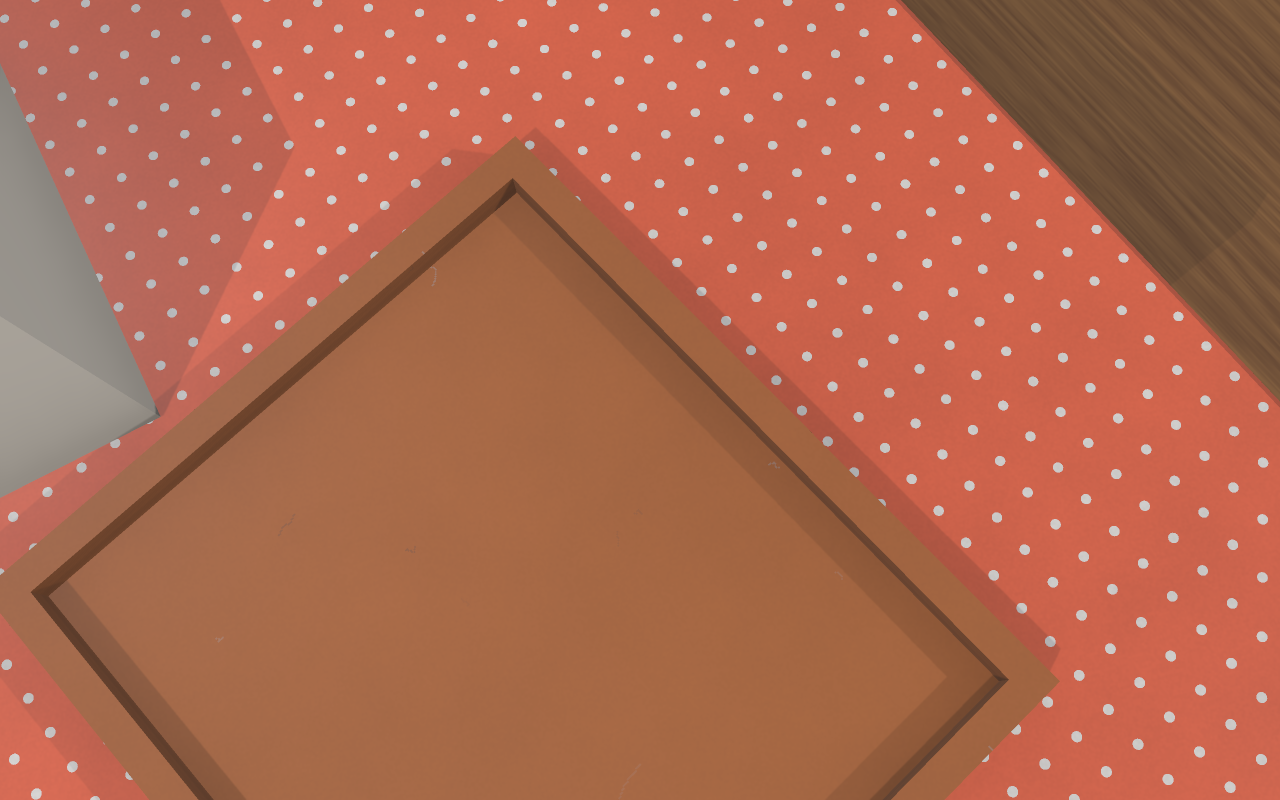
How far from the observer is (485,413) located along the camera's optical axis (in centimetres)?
26.1

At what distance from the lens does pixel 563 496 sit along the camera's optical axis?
0.26 meters

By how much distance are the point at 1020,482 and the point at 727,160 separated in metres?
0.09

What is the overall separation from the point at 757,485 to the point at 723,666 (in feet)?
0.12

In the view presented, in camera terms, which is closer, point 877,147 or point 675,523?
point 675,523

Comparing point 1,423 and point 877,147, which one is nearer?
point 1,423

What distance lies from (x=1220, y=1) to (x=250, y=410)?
3.018 ft

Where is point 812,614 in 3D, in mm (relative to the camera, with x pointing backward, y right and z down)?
(-250, 33, 41)

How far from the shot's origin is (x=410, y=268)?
0.26 m

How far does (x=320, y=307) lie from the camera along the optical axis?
26.0cm

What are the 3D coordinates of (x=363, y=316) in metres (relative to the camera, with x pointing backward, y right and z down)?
(-0.263, -0.056, -0.017)

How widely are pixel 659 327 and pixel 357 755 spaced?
0.10 m

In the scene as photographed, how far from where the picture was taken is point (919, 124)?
27.8 cm

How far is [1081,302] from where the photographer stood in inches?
10.53

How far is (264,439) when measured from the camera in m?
0.26

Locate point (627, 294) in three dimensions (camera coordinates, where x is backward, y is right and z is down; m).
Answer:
(-0.259, -0.002, -0.021)

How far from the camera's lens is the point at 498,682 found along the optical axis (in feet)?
0.81

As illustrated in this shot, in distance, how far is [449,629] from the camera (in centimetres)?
25.1

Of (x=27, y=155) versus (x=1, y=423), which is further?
(x=27, y=155)

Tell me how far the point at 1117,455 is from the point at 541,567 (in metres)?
0.12

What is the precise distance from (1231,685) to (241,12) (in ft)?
0.81
